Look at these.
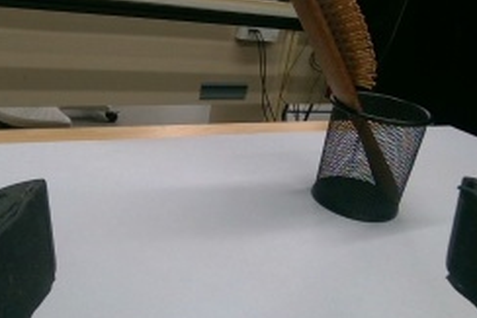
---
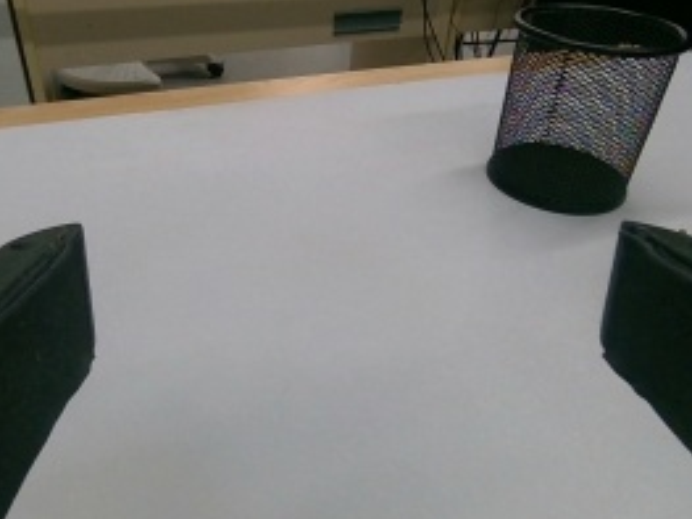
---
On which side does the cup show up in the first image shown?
Right.

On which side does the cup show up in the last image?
Right.

